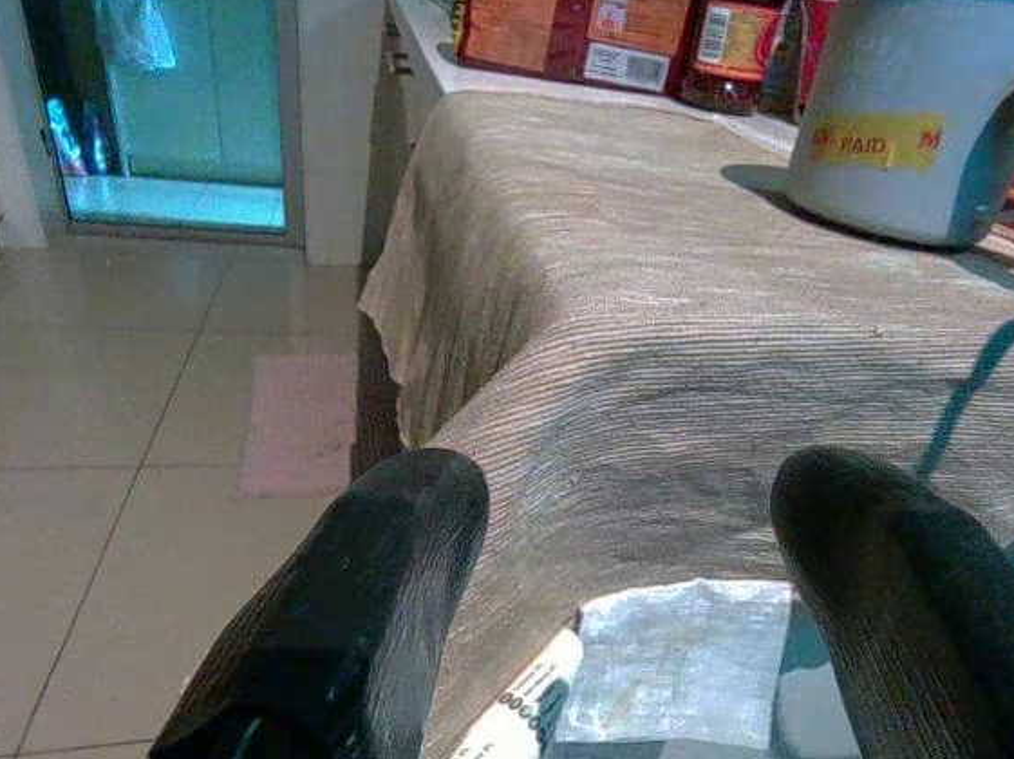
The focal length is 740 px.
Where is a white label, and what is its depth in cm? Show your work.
Pixel: (611, 64)
Endpoints: (586, 59), (666, 75)
Size in pixels = √((666 − 586)² + (75 − 59)²) = 82 px
Actual size ≈ 6.8 cm
Distance from the camera = focal length × actual size / size in pixels = 740 × 6.8 / 82 = 61.4 cm
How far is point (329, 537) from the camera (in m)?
0.070
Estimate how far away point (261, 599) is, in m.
0.064
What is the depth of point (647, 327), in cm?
17.6
